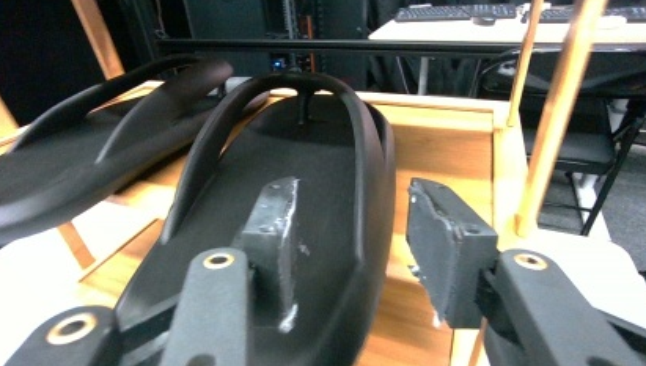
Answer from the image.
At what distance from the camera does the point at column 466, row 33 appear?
~108 cm
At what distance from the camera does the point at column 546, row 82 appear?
~94 cm
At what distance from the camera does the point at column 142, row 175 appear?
~24 cm
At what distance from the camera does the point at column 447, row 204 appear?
~9 cm
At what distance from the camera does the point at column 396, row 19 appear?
~133 cm
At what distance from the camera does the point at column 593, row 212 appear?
~112 cm
